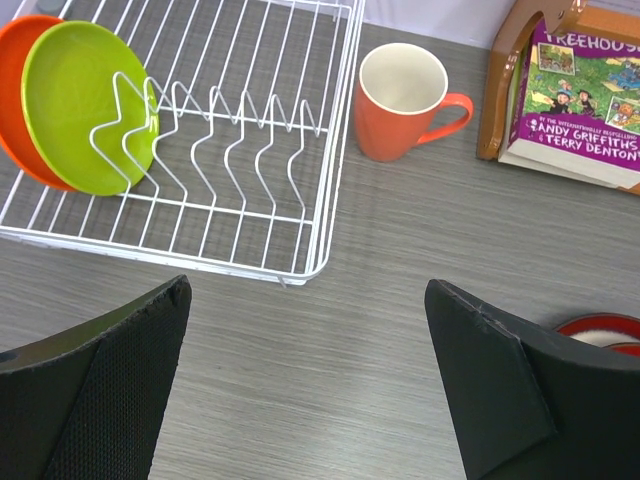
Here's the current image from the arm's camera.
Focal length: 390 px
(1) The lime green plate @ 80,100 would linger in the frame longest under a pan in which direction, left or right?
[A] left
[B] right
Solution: A
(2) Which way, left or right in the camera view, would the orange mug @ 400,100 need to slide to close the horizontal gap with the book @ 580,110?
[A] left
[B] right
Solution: B
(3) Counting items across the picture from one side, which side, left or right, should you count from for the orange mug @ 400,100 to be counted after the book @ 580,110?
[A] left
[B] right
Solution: B
